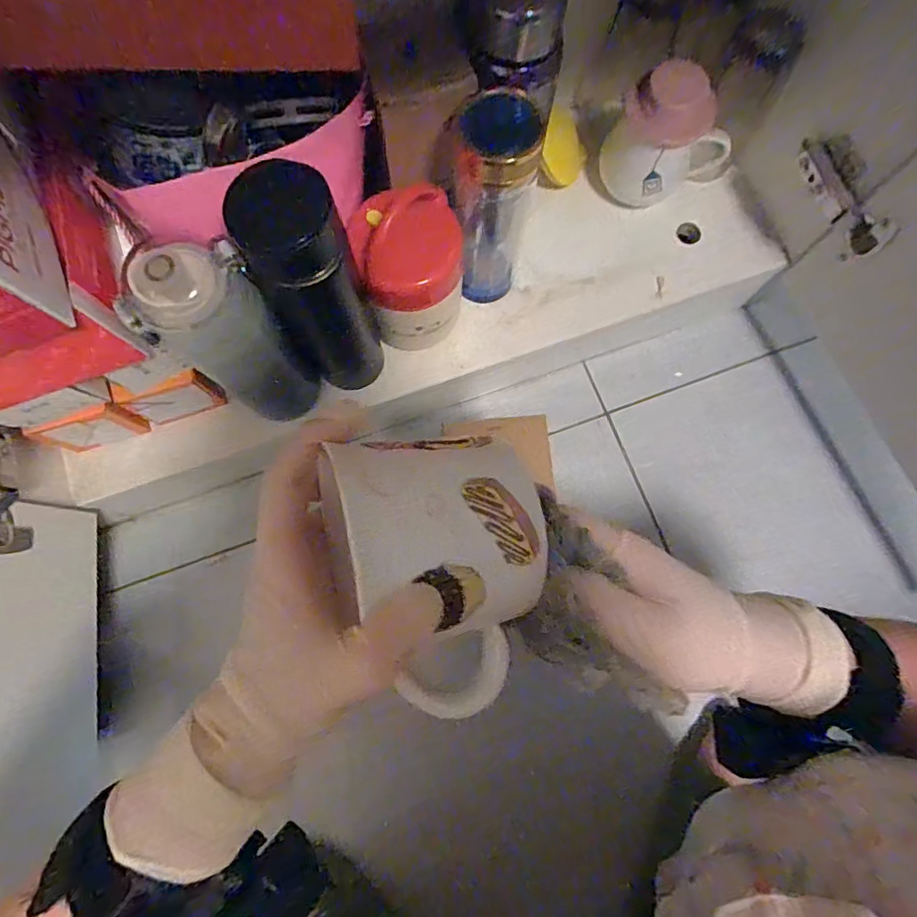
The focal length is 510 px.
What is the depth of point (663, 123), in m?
0.472
